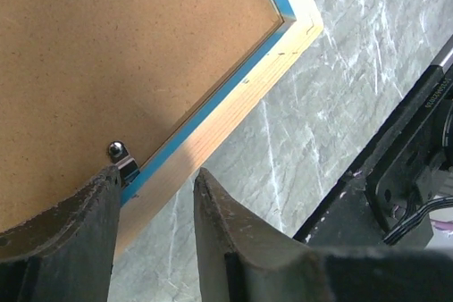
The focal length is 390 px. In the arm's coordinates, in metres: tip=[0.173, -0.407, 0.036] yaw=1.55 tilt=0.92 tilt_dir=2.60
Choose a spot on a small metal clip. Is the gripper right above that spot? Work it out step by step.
Small metal clip: pixel (119, 155)
Spot straight below the gripper: (130, 163)
Error right in the picture ~ -0.006 m
Error up in the picture ~ 0.005 m
Picture right, in the arm's axes = (cos(yaw), sin(yaw)) = (cos(1.55), sin(1.55)) = (0.021, 1.000)
Picture up, in the arm's axes = (-sin(yaw), cos(yaw)) = (-1.000, 0.021)
Move = error right * picture right + error up * picture up = -0.006 * (0.021, 1.000) + 0.005 * (-1.000, 0.021) = (-0.005, -0.006) m
Goal = tip + move = (0.173, -0.407) + (-0.005, -0.006) = (0.168, -0.413) m
Length of the move = sqrt((-0.005)**2 + (-0.006)**2) = 0.008 m
Lined up (within 0.02 m)? 0.008 < 0.02, so yes
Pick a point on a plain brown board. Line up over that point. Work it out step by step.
Plain brown board: pixel (21, 37)
Spot straight below the gripper: (130, 163)
Error right in the picture ~ -0.044 m
Error up in the picture ~ 0.051 m
Picture right, in the arm's axes = (cos(yaw), sin(yaw)) = (cos(1.55), sin(1.55)) = (0.021, 1.000)
Picture up, in the arm's axes = (-sin(yaw), cos(yaw)) = (-1.000, 0.021)
Move = error right * picture right + error up * picture up = -0.044 * (0.021, 1.000) + 0.051 * (-1.000, 0.021) = (-0.052, -0.043) m
Goal = tip + move = (0.173, -0.407) + (-0.052, -0.043) = (0.121, -0.450) m
Length of the move = sqrt((-0.052)**2 + (-0.043)**2) = 0.067 m
Already lined up (within 0.02 m)? 0.067 >= 0.02, so no
